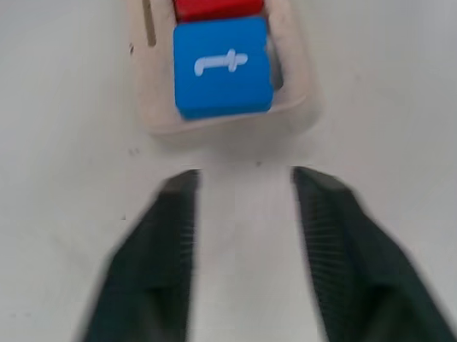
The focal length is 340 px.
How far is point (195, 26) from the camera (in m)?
0.122
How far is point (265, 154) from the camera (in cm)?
13.1
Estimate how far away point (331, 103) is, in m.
0.133
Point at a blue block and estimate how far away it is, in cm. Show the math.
Location: (222, 70)
Opposite edges: (174, 72), (269, 63)
Size in pixels = √((269 − 174)² + (72 − 63)²) = 95 px
True size ≈ 3.3 cm
Depth = focal length × true size ÷ size in pixels = 340 × 3.3 ÷ 95 = 11.8 cm
